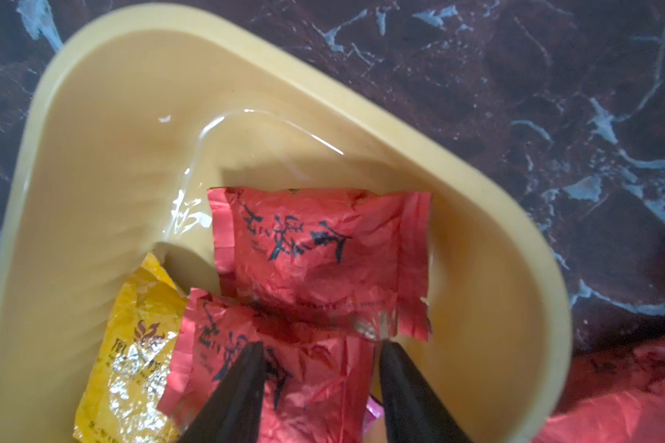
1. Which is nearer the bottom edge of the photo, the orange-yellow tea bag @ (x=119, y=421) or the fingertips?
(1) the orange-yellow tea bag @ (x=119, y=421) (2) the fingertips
1
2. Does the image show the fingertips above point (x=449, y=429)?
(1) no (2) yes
2
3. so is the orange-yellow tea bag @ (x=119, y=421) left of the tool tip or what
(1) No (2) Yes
2
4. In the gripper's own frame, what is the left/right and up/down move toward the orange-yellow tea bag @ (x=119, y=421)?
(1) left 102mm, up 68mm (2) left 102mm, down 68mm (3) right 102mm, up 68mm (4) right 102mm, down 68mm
2
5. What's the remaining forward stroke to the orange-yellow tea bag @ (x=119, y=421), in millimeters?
15mm
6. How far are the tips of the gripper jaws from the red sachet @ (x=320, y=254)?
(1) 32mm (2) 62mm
1
